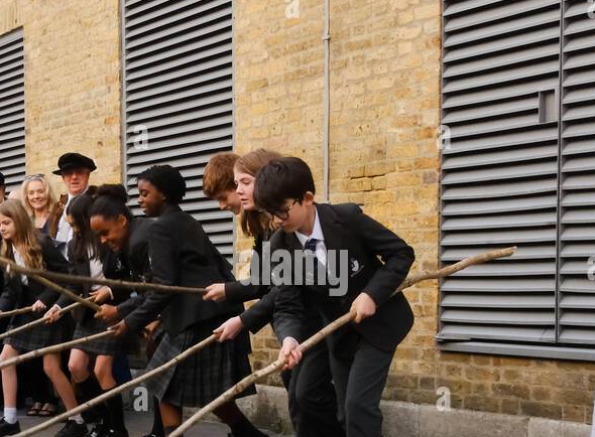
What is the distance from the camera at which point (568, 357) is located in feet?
23.0

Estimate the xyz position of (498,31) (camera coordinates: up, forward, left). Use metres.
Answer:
(1.15, 7.76, -1.24)

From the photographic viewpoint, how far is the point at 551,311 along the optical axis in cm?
729

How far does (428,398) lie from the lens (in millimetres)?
8028

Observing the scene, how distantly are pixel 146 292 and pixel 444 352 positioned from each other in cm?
200

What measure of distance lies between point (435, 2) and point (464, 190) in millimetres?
1267

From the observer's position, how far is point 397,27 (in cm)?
847

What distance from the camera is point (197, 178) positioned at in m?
11.0

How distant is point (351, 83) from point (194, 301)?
7.97 ft

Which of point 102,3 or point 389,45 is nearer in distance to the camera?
point 389,45

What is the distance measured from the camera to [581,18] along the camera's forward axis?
286 inches

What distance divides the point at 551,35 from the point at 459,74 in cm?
76

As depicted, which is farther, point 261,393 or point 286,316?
point 261,393

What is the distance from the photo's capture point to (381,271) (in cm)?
557

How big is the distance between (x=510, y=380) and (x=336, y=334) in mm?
2010

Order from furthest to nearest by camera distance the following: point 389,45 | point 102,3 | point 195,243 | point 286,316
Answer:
1. point 102,3
2. point 389,45
3. point 195,243
4. point 286,316

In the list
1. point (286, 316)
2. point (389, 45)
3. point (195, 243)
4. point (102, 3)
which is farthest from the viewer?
point (102, 3)

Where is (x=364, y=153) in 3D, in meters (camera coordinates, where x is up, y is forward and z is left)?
(0.45, 8.66, -0.47)

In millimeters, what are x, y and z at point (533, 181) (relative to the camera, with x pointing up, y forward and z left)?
(221, 7566, -1440)

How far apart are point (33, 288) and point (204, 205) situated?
199 cm

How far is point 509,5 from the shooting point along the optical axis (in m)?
7.73

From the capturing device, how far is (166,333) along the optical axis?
283 inches
